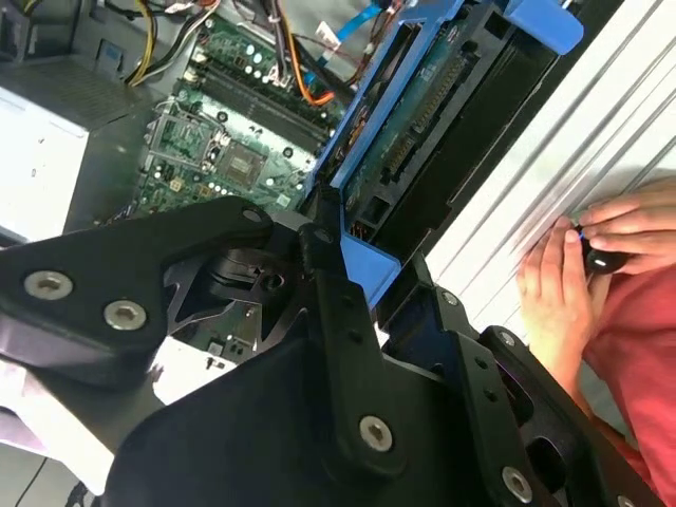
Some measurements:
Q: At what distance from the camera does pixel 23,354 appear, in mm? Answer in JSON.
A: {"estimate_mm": 62}
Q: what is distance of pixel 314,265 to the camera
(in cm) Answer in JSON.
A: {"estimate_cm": 10.1}
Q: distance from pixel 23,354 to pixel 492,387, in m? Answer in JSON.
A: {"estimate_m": 0.084}
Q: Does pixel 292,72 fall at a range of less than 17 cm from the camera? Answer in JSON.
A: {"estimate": false}
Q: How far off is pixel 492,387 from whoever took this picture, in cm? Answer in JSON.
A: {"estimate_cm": 8.6}
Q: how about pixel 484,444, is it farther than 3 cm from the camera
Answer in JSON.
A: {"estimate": true}
